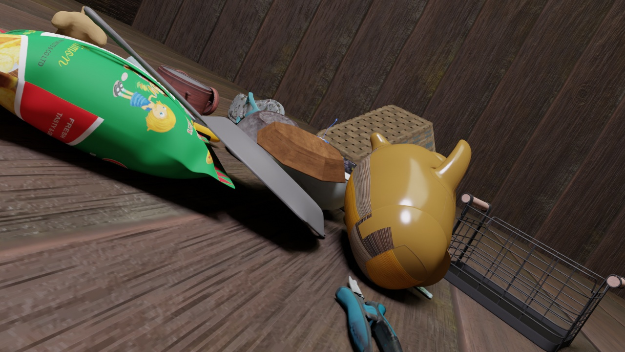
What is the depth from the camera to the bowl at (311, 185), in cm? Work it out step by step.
Edge pixels: (274, 160), (349, 175)
True size parallel to the image plane ≈ 11.7 cm
Size in pixels = √((349 − 274)² + (175 − 160)²) = 76 px
Focal length ≈ 450 px
Distance = focal length × true size ÷ size in pixels = 450 × 11.7 ÷ 76 = 69.3 cm
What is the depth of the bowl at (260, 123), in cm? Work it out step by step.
Edge pixels: (236, 124), (298, 126)
True size parallel to the image plane ≈ 10.8 cm
Size in pixels = √((298 − 236)² + (126 − 124)²) = 62 px
Distance = focal length × true size ÷ size in pixels = 450 × 10.8 ÷ 62 = 78.4 cm
